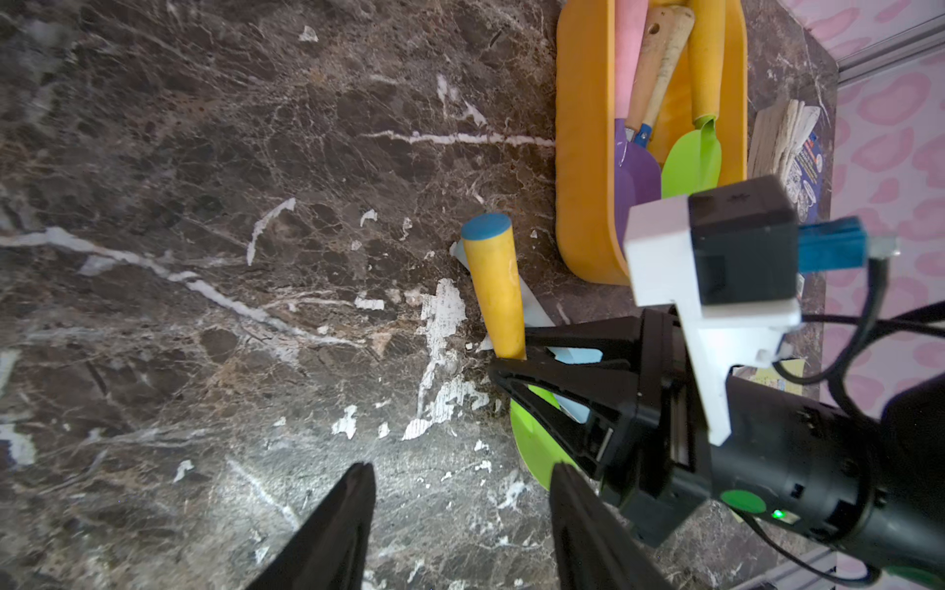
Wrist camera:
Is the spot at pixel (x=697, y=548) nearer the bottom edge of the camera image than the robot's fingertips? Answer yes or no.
yes
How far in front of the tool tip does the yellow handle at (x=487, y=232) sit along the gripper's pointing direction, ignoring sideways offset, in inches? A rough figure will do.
about 4 inches
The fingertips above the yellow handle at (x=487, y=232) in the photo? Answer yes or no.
no
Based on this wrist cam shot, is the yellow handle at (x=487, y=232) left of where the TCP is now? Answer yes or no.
no
